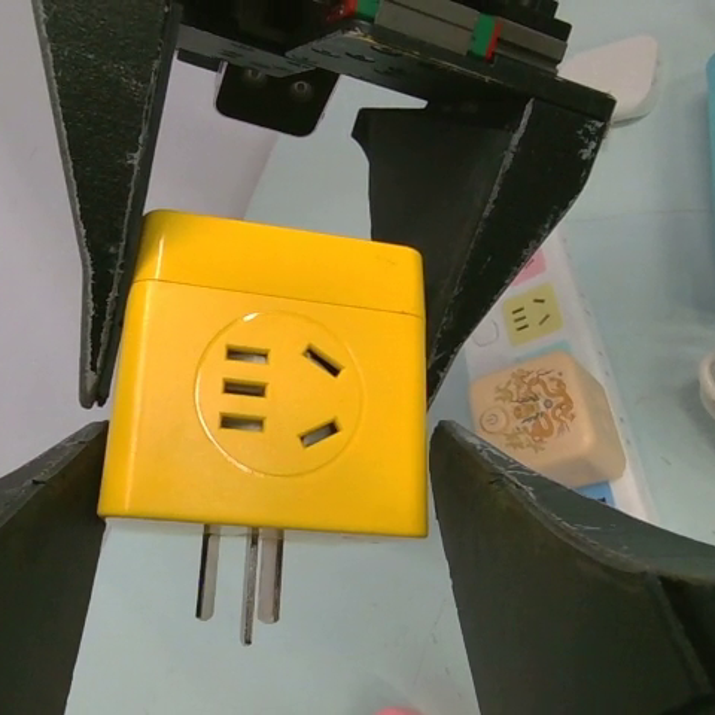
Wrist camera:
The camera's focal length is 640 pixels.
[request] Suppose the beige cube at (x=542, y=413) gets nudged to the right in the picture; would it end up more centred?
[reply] no
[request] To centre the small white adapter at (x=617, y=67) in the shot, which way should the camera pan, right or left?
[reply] right
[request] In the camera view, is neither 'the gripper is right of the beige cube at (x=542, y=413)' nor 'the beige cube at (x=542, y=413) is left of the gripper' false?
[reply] no
